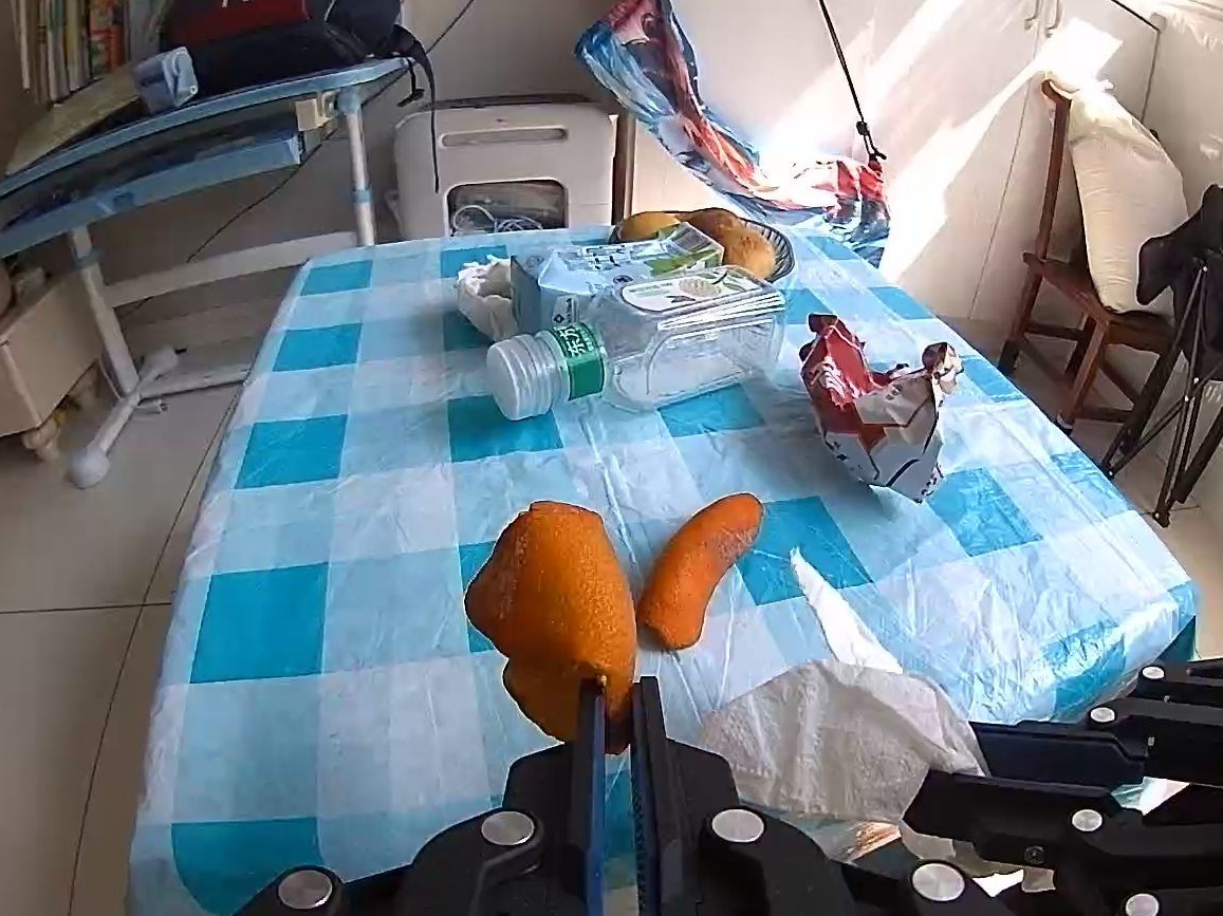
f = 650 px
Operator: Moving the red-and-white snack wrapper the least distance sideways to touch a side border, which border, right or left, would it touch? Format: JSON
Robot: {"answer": "right"}
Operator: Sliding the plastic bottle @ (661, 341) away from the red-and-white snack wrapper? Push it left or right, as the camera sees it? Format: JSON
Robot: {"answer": "left"}
